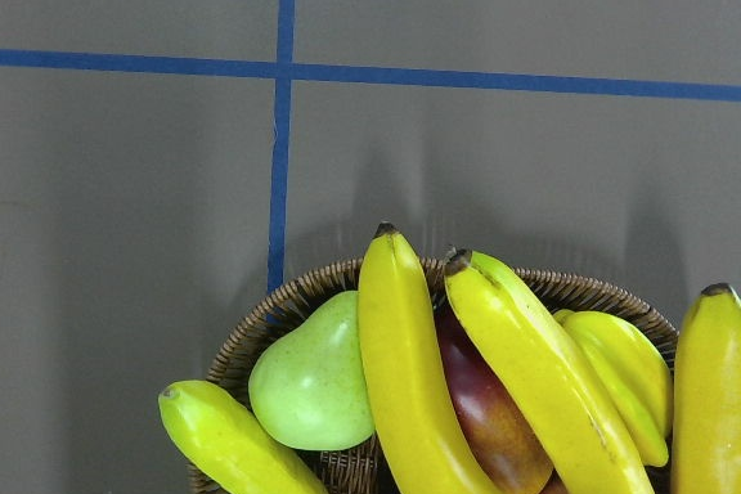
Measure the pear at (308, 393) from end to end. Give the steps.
Real span ≈ 6.6 cm
Endpoints: (300, 325), (316, 450)
Span in pixels = √((316 − 300)² + (450 − 325)²) = 126 px
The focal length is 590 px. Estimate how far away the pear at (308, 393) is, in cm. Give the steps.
Depth = focal length × real span / span in pixels = 590 × 6.6 / 126 = 30.9 cm
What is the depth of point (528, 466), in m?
0.314
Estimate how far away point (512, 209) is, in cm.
38.8
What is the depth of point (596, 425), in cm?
28.6
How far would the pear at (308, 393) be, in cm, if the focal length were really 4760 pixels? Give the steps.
Depth = focal length × real span / span in pixels = 4760 × 6.6 / 126 = 249.3 cm
